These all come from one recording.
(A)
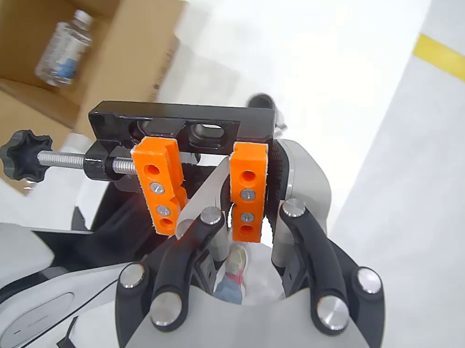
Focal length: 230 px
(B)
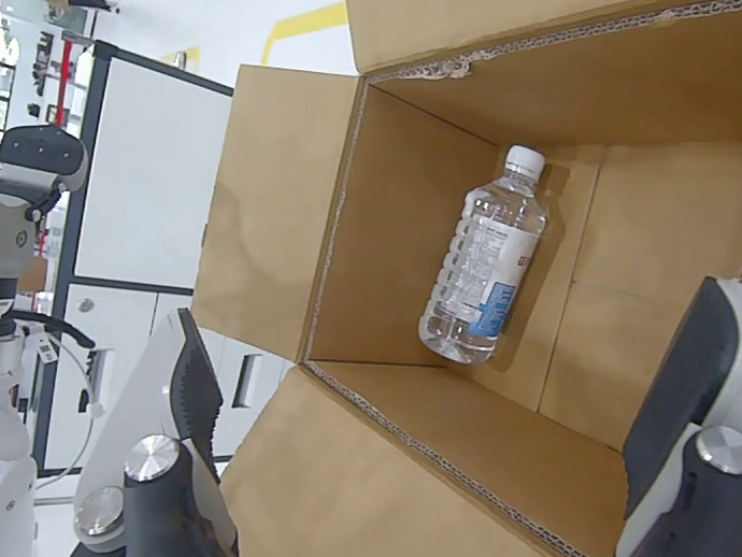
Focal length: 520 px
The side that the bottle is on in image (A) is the left.
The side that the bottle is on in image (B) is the right.
